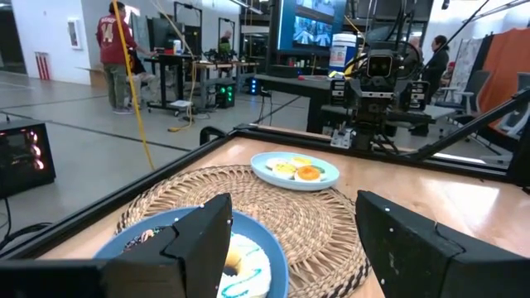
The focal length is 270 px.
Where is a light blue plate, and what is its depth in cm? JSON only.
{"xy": [258, 161], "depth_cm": 58.1}
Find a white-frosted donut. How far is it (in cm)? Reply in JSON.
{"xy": [247, 285], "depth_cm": 24.0}
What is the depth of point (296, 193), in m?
0.494
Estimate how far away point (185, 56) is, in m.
3.813
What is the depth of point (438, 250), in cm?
6.2
